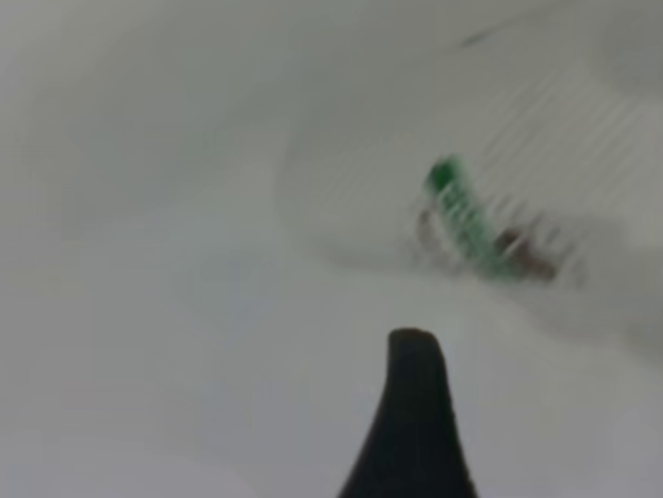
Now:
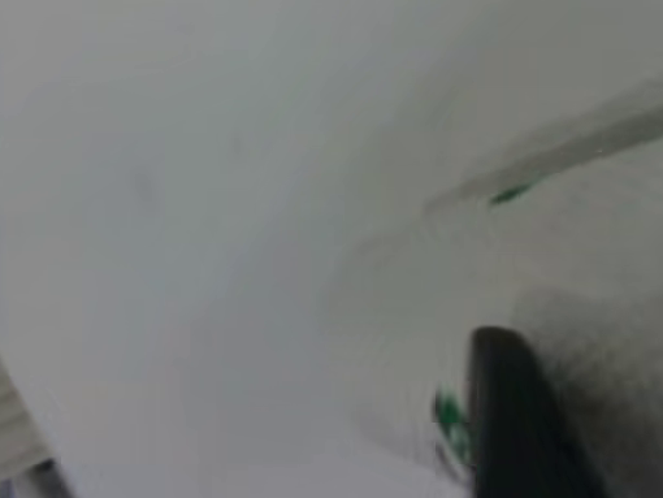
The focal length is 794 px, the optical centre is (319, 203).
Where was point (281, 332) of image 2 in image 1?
[160, 216]
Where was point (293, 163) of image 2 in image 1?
[220, 58]
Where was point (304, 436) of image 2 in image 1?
[157, 317]
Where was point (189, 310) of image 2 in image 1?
[49, 198]
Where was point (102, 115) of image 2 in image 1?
out of view
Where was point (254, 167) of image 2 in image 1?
[176, 59]
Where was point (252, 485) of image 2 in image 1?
[74, 378]
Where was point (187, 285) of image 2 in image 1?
[56, 173]
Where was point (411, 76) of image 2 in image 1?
out of view
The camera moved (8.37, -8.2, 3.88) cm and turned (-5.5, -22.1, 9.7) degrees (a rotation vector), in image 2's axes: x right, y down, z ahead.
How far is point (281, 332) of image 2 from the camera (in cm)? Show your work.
Same point in image 1: (160, 216)
Lens distortion: small
Corrected for the turn = (160, 216) rotated by (5.5, 22.1, -9.7) degrees = (467, 140)
Shift in y = 140 - 332 = -192 px
Pixels from centre = 140 - 203 = -63 px
Depth = (focal length * move down - pixels from centre * move ahead) / shift = (794 * (-8.2) - (-63) * 3.88) / (-192) = (-6510.8 - (-244.44)) / (-192) = -6266.36 / (-192) = 32.6 cm
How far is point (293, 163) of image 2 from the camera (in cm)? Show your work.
Same point in image 1: (220, 58)
Lens distortion: small
Corrected for the turn = (220, 58) rotated by (5.5, 22.1, -9.7) degrees = (500, -34)
Shift in x = 500 - 293 = 207 px
Pixels from centre = 500 - 319 = 181 px
Depth = (focal length * move right - pixels from centre * move ahead) / shift = (794 * 8.37 - 181 * 3.88) / 207 = (6645.78 - 702.28) / 207 = 5943.5 / 207 = 28.7 cm
